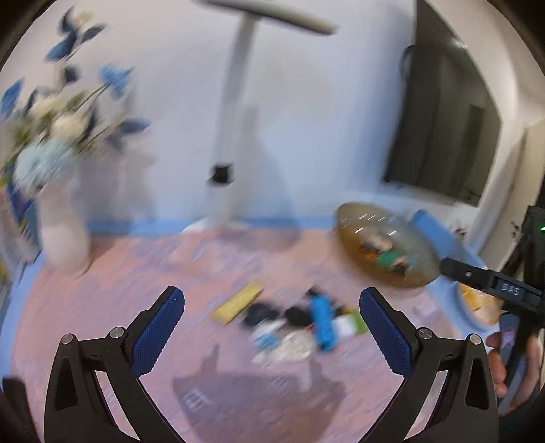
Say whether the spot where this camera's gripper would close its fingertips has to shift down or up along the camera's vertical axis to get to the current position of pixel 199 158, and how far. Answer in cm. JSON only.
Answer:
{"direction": "up", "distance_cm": 16.7}

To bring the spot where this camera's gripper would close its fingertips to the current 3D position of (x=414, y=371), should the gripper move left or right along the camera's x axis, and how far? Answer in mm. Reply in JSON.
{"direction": "right", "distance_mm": 46}

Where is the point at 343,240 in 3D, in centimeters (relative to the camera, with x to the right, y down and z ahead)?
(12.9, 2.4, 35.4)

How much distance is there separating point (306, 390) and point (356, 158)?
0.50 meters

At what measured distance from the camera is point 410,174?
418 millimetres

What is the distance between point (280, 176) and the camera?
44.8 cm

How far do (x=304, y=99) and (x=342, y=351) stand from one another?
44.2 centimetres

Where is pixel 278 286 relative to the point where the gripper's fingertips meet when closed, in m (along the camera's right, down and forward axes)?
(0.014, 0.057, 0.189)

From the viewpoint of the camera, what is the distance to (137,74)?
236 millimetres

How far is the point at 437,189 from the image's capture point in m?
0.49

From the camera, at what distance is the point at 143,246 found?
314 mm

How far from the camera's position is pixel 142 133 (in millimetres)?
304

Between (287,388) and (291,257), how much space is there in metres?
0.23

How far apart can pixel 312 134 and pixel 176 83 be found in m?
0.29

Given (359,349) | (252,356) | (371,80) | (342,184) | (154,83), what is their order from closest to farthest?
(252,356)
(359,349)
(154,83)
(371,80)
(342,184)

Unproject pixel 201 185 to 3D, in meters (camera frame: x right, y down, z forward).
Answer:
(-0.139, -0.085, 0.404)

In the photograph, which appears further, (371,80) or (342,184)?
(342,184)

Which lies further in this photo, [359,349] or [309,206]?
[309,206]

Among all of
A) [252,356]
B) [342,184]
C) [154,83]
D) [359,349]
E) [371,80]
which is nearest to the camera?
[252,356]

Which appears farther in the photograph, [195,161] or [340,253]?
[340,253]

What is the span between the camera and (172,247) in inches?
12.67

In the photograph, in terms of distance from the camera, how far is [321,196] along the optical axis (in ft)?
1.68

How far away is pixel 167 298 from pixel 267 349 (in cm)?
18.5

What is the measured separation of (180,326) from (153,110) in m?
0.35

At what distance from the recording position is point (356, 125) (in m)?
0.42

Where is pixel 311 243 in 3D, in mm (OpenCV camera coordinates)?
(84, 33, 421)

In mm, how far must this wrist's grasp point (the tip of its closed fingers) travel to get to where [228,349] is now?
150
